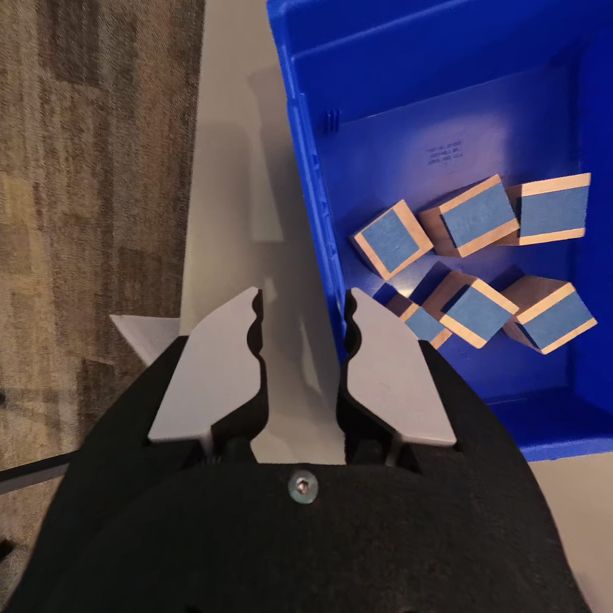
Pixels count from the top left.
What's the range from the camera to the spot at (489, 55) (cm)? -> 15.2 cm
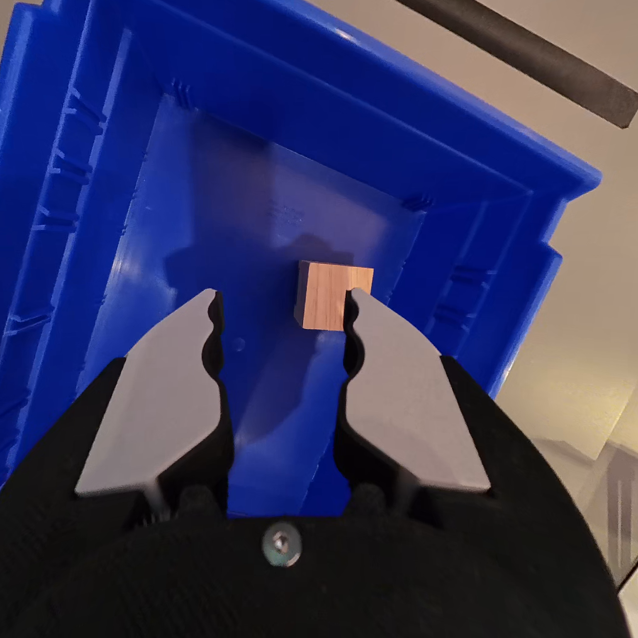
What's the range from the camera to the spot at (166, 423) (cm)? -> 7.1 cm
